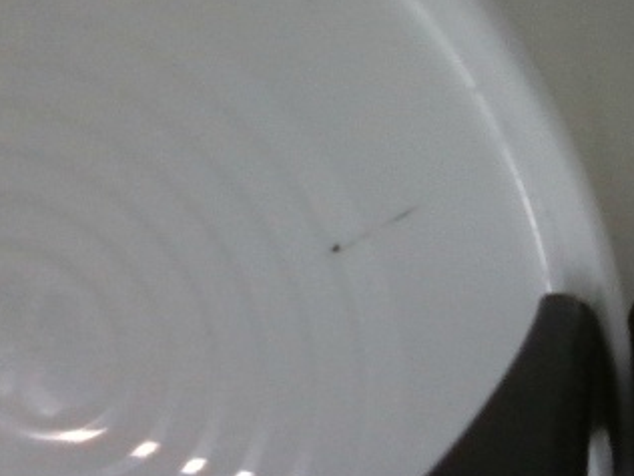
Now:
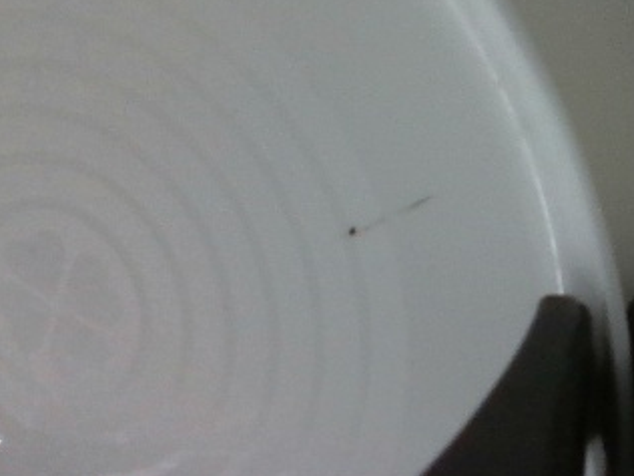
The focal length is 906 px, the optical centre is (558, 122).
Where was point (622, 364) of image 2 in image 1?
moved
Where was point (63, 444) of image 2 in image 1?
out of view
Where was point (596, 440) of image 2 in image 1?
moved
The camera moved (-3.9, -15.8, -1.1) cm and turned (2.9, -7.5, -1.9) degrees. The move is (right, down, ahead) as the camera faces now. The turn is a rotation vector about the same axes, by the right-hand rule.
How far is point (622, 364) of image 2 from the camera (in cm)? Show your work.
Match in image 1: it moved, so can't triangulate
Estimated depth ≈ 11.8 cm
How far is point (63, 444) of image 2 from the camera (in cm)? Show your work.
Match in image 1: out of view, so can't triangulate
Estimated depth ≈ 15.1 cm
